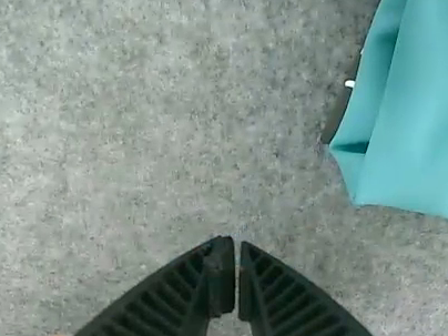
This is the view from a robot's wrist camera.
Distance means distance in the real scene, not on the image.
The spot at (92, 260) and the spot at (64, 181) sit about 4.2 cm from each other.
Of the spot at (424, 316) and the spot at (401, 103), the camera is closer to the spot at (401, 103).
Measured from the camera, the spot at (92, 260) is 25.5 cm away.
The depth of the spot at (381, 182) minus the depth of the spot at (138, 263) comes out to -6.0 cm.
